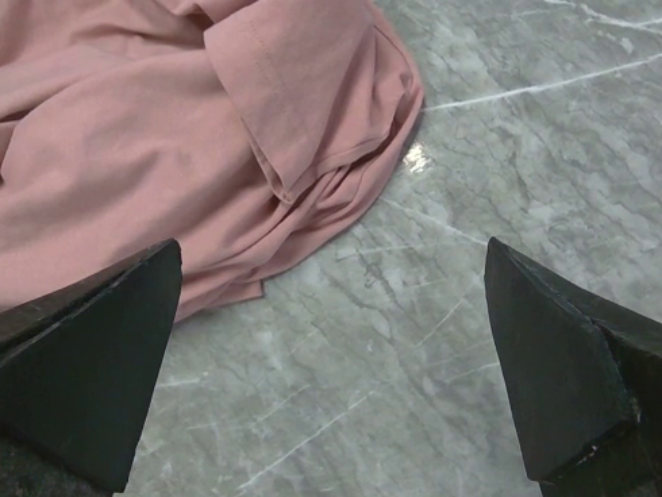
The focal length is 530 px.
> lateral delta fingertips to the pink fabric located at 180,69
Left: 0.076 metres
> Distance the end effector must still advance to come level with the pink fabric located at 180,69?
About 0.123 metres
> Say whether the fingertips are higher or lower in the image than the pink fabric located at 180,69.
Lower
